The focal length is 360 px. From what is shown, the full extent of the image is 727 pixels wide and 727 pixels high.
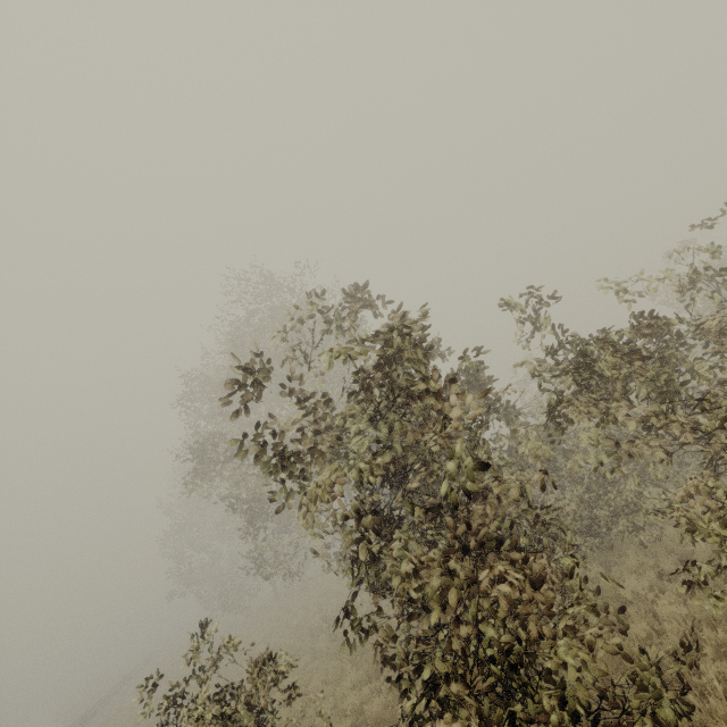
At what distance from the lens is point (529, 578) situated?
3.67 metres

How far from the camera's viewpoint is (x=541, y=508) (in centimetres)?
503

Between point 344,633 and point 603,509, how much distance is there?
788 cm

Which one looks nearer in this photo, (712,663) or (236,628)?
(712,663)

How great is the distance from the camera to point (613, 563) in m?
9.98

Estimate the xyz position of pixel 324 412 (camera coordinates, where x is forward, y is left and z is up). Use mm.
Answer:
(6301, 679, -857)

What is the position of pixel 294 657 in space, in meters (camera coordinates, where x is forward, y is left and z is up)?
(15.96, 3.02, -12.89)

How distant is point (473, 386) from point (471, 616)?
5.01m

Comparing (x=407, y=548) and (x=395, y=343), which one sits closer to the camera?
(x=395, y=343)

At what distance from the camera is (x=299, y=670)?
14000mm

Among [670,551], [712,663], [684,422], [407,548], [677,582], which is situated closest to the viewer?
[684,422]

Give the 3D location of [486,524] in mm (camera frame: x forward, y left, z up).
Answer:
(5156, -1748, -2280)

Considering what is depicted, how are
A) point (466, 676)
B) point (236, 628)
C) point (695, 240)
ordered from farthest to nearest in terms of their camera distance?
point (236, 628) → point (695, 240) → point (466, 676)

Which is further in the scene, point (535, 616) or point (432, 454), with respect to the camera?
point (432, 454)

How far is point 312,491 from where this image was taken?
417 centimetres

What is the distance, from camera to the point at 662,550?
8.99 m

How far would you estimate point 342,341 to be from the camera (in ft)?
61.2

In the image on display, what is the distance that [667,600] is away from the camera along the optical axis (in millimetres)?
7125

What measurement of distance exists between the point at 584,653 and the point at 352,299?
551 cm
